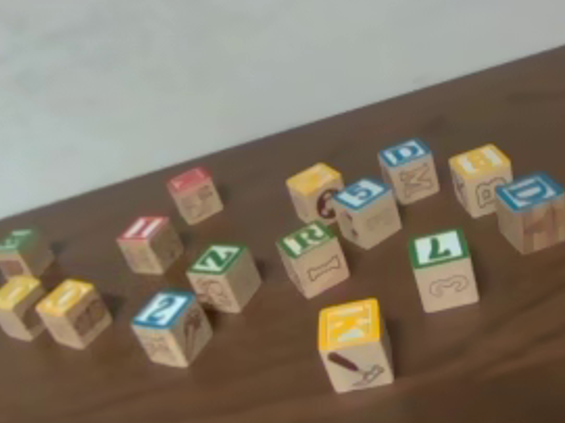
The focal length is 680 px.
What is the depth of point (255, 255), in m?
0.463
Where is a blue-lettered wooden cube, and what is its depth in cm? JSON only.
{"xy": [532, 196], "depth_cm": 37.1}
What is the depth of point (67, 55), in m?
0.578
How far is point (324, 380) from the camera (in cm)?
34.4
